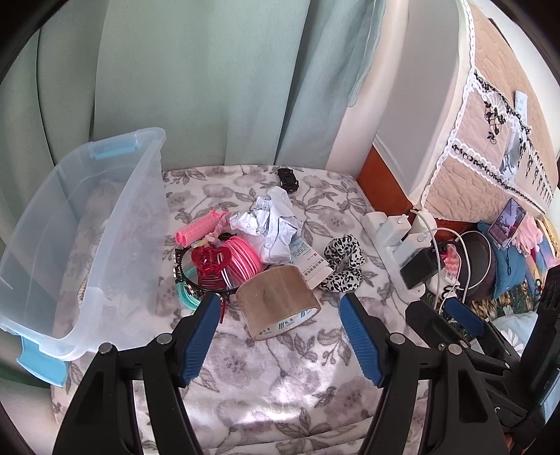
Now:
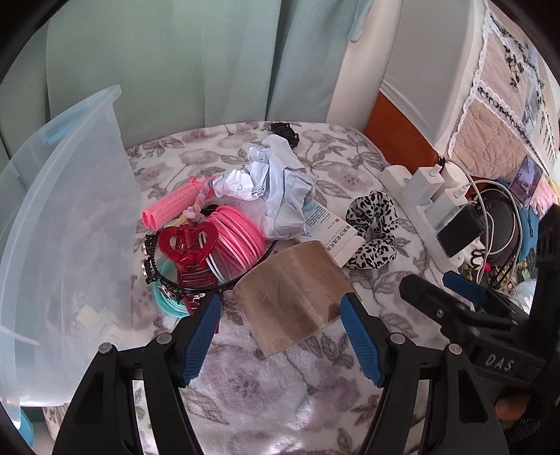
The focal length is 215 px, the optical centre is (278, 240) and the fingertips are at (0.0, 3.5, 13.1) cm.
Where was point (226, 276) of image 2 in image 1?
[232, 284]
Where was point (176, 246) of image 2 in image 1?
[201, 260]
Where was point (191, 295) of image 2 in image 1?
[207, 294]
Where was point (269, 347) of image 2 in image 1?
[256, 338]
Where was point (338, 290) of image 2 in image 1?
[308, 305]
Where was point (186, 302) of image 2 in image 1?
[202, 299]
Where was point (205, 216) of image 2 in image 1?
[221, 241]
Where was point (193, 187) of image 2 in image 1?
[213, 218]
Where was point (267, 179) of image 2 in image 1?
[268, 222]
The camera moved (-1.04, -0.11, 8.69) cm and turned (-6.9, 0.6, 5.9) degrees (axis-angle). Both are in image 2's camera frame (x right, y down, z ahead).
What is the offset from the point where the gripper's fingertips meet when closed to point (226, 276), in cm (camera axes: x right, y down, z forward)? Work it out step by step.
In image 1: (232, 284)
Lens distortion: too large to triangulate
Estimated depth ≈ 17.1 cm
Right of the camera ≈ -4.3 cm
Down from the camera ≈ 3.0 cm
From the fingertips = (right, down, depth) − fingertips = (-4.3, 3.0, 17.1) − (0.0, 3.5, 13.1) = (-4.3, -0.5, 4.0) cm
Between the fingers? no
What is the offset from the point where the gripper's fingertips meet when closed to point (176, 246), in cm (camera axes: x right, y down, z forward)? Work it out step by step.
In image 1: (201, 260)
Lens distortion: too large to triangulate
Estimated depth ≈ 15.0 cm
Right of the camera ≈ -7.7 cm
Down from the camera ≈ 0.5 cm
From the fingertips = (right, down, depth) − fingertips = (-7.7, 0.5, 15.0) − (0.0, 3.5, 13.1) = (-7.7, -3.0, 1.9) cm
Between the fingers? no
